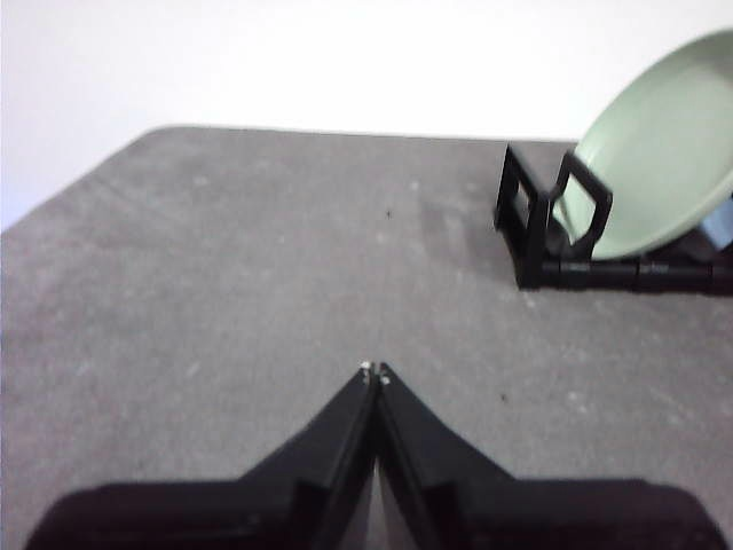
Prompt: From this vantage point, how far off is the green plate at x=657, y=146? Answer in metres. Digits only.
Response: 0.434

Prompt: Tell me whether the green plate is left or right of the end effector.
Response: right

